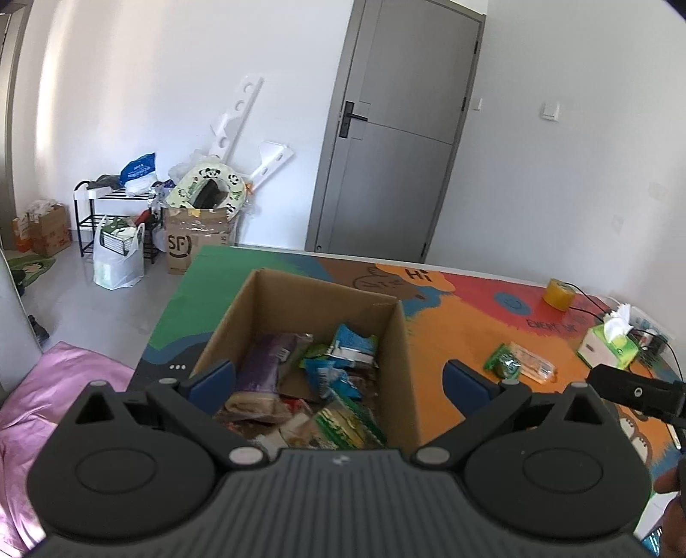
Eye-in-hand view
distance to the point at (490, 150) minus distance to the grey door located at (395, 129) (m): -0.27
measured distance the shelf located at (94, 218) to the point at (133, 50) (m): 1.16
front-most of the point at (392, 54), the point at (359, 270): point at (359, 270)
